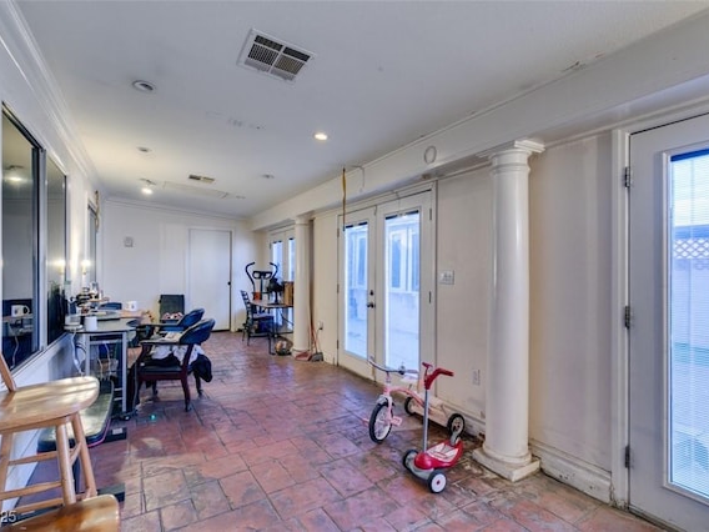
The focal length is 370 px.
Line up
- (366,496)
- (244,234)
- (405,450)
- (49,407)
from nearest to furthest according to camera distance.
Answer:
(49,407) < (366,496) < (405,450) < (244,234)

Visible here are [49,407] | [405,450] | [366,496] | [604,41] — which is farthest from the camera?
[405,450]

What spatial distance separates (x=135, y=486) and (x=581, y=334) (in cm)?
293

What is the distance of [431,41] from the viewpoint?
1.83 m

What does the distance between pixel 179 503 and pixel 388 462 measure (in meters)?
1.34

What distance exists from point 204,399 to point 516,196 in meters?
3.42

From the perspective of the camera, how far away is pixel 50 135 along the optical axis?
2617 millimetres

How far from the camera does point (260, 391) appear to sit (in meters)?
3.96

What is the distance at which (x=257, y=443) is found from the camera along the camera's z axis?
280cm

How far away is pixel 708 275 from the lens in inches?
73.4

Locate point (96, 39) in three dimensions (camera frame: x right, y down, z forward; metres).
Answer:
(-1.34, -1.18, 1.87)

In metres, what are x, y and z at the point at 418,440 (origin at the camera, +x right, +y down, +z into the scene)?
(0.51, 1.39, 2.94)

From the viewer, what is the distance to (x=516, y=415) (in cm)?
247

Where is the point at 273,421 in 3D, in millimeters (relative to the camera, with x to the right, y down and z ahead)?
(-710, 1367, 3206)

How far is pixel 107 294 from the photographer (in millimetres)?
6449

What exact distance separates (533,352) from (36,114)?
3.65 m

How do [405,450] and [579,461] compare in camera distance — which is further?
[405,450]

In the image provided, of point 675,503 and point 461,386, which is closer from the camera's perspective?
point 675,503

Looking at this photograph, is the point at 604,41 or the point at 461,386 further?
the point at 461,386

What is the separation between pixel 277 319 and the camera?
23.7ft

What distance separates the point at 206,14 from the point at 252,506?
2.54 metres

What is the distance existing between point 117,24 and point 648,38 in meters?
2.55

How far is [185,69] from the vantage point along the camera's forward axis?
83.3 inches
